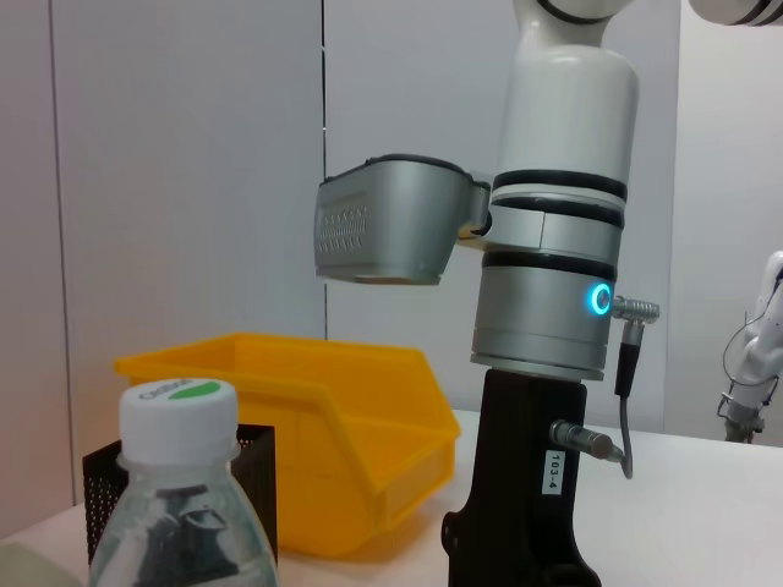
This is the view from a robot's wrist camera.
What's the minimum gripper opening that fits around the bottle cap? Answer in a sentence. -> I'd estimate 1.3 in.
Can you tell how far the bottle cap is from the camera? Tell me briefly. -> Close to 8.1 in.
